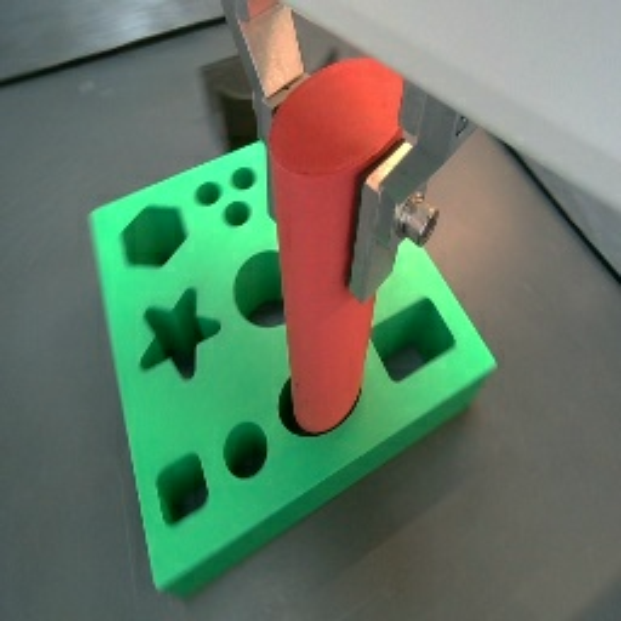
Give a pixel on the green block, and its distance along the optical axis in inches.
(151, 498), 9 inches
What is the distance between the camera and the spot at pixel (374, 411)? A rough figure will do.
9 inches
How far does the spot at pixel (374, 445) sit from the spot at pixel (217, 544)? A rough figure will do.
4 inches
